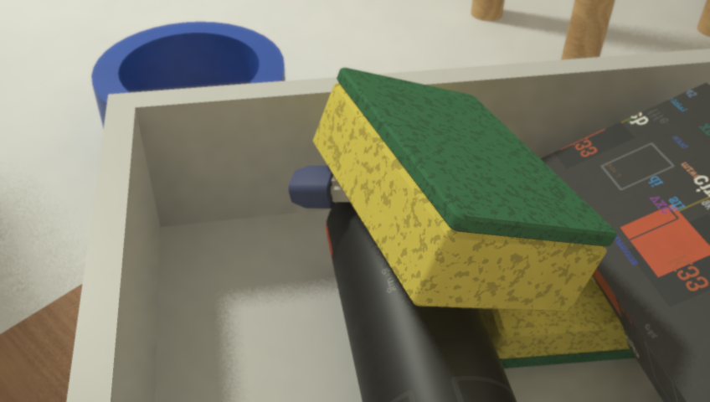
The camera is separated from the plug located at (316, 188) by 306 mm.
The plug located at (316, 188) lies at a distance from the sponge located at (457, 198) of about 92 mm.
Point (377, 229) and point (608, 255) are 103 mm apart.
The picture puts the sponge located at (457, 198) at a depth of 229 mm.
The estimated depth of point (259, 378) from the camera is 303 mm.
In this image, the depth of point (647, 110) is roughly 350 mm.
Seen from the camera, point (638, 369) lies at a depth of 310 mm.
